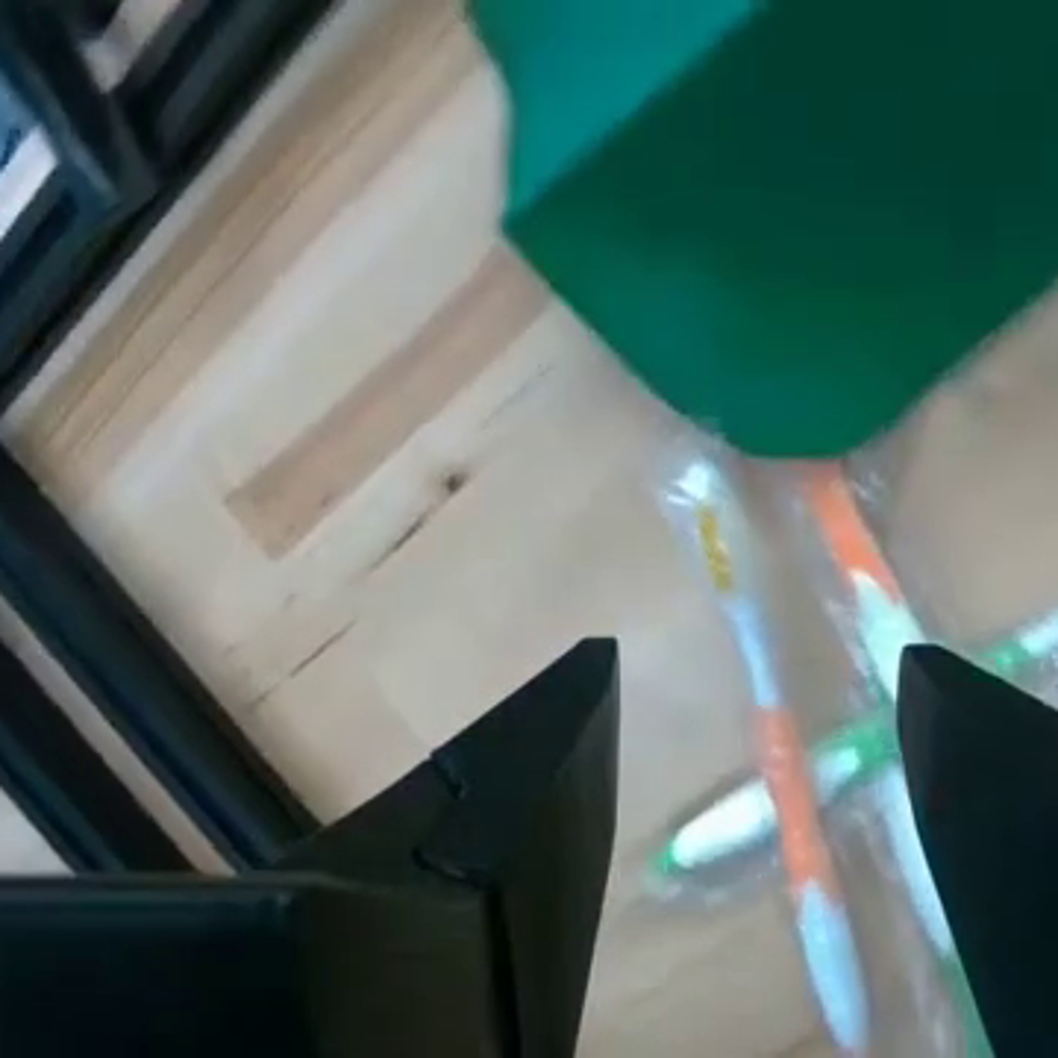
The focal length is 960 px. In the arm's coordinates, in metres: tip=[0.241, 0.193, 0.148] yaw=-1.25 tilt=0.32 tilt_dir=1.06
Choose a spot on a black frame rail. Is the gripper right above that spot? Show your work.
Black frame rail: at (30, 571)
Going straight down, the gripper lands at: (834, 550)
Offset right in the image ≈ -0.246 m
Offset up in the image ≈ -0.011 m
Image right, in the arm's axes = (cos(yaw), sin(yaw)) = (cos(-1.25), sin(-1.25)) = (0.315, -0.949)
Image up, in the arm's axes = (-sin(yaw), cos(yaw)) = (0.949, 0.315)
Move = offset right × image right + offset up × image up = -0.246 × (0.315, -0.949) + (-0.011) × (0.949, 0.315) = (-0.088, 0.230) m
New position = tip + move = (0.241, 0.193) + (-0.088, 0.230) = (0.153, 0.423) m
Length of the move = √((-0.088)² + 0.230²) = 0.246 m
Lined up (within 0.02 m)? 0.246 ≥ 0.02, so no
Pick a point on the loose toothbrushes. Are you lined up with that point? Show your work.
Loose toothbrushes: at (792, 771)
Going straight down, the gripper lands at: (834, 550)
Offset right in the image ≈ -0.012 m
Offset up in the image ≈ -0.064 m
Image right, in the arm's axes = (cos(yaw), sin(yaw)) = (cos(-1.25), sin(-1.25)) = (0.315, -0.949)
Image up, in the arm's axes = (-sin(yaw), cos(yaw)) = (0.949, 0.315)
Move = offset right × image right + offset up × image up = -0.012 × (0.315, -0.949) + (-0.064) × (0.949, 0.315) = (-0.065, -0.009) m
New position = tip + move = (0.241, 0.193) + (-0.065, -0.009) = (0.176, 0.184) m
Length of the move = √((-0.065)² + (-0.009)²) = 0.066 m
Lined up (within 0.02 m)? 0.066 ≥ 0.02, so no
